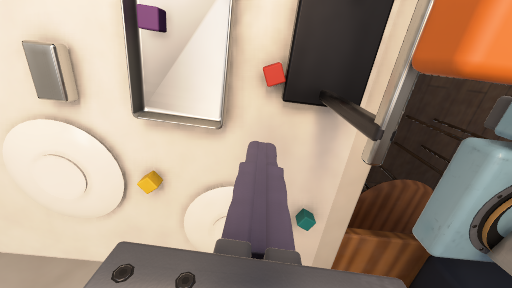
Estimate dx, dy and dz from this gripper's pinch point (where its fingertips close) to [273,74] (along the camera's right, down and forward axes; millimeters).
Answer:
(23, -112, 152)

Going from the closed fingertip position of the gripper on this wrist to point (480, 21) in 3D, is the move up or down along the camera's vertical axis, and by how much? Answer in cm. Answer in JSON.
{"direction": "up", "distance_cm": 5.6}

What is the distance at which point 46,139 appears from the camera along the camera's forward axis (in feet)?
1.249

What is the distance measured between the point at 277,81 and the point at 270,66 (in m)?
0.025

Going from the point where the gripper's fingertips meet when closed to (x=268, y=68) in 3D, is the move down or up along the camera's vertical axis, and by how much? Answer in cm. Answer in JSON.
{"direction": "up", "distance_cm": 12.0}

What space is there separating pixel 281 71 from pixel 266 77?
0.024 m

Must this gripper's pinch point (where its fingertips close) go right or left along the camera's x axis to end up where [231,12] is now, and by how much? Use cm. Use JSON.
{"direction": "left", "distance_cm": 3.8}

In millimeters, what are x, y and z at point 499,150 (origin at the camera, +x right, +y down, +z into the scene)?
(270, 7, 232)

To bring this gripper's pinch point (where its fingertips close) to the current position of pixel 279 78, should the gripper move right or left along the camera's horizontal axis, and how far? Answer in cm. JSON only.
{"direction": "right", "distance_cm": 3.2}

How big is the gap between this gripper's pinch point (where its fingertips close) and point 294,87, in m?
0.198

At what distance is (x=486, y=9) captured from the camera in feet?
0.276

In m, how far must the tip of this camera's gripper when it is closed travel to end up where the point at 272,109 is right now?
0.217

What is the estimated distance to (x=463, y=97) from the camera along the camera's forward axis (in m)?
1.363

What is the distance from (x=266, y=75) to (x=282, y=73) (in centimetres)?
2.5

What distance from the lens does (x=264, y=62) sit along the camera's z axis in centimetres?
34.1

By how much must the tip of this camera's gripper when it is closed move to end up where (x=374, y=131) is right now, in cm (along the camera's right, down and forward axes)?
(9.5, -1.6, 0.7)

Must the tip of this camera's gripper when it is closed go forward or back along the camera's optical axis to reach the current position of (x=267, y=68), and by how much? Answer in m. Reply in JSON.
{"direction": "forward", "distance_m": 0.149}

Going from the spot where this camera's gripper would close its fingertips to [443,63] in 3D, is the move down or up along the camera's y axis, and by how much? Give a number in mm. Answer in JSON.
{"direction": "up", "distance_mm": 44}

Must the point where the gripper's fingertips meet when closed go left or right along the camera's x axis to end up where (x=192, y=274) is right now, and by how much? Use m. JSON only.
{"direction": "left", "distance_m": 0.020}

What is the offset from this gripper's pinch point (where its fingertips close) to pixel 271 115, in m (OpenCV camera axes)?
(0.024, -0.057, 0.209)
